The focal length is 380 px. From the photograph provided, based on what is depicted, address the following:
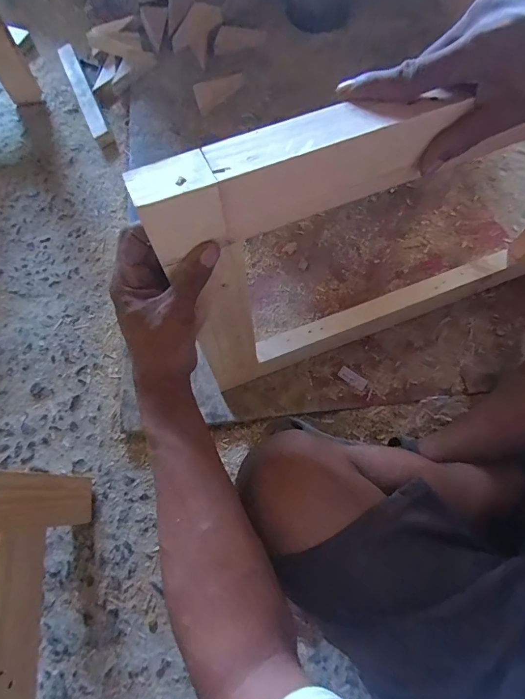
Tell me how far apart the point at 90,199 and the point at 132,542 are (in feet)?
2.174

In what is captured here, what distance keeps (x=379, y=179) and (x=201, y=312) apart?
197 millimetres

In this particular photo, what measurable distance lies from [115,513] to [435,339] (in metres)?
0.584

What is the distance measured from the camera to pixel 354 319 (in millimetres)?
598

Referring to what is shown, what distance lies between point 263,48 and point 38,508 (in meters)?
1.040

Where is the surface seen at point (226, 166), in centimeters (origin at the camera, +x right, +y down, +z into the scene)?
(-2.4, -12.3, 25.6)

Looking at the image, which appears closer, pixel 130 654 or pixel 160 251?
pixel 160 251

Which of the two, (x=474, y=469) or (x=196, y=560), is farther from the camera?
(x=474, y=469)

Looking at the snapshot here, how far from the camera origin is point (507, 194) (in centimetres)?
75.3

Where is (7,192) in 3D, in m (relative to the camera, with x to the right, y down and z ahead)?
(-0.532, -0.327, 0.796)

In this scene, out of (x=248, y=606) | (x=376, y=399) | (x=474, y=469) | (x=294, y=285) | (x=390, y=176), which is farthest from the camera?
(x=294, y=285)

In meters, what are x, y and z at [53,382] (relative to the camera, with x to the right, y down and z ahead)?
(-0.354, 0.056, 0.645)

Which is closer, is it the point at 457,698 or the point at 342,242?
the point at 457,698

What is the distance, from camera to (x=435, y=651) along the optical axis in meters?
0.339

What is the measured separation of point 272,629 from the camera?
0.277 m

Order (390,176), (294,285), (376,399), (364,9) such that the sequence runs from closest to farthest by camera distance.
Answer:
(390,176) < (376,399) < (294,285) < (364,9)

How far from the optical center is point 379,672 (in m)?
0.346

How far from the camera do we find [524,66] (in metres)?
0.252

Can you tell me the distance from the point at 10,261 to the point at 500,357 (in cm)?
90.0

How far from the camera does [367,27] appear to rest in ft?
3.168

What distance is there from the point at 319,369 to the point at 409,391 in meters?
0.149

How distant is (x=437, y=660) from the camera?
1.104 feet

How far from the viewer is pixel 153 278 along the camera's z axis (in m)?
0.319
